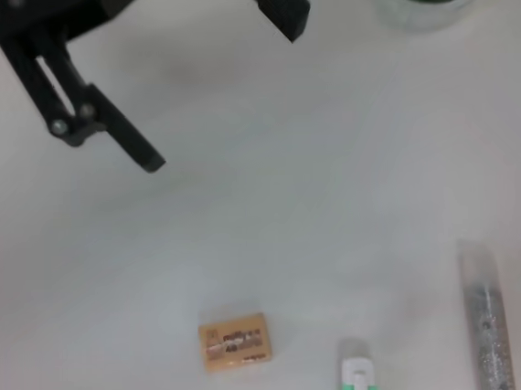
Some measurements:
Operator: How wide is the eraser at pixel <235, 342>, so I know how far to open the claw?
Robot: 0.8 inches.
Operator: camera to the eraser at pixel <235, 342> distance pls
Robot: 10.1 inches.
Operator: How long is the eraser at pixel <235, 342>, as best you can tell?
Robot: 1.3 inches.
